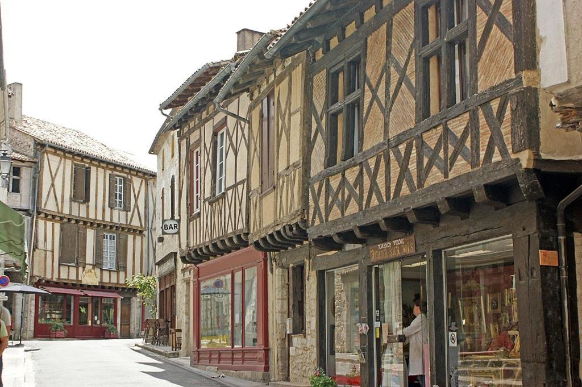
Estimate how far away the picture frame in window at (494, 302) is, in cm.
833.6
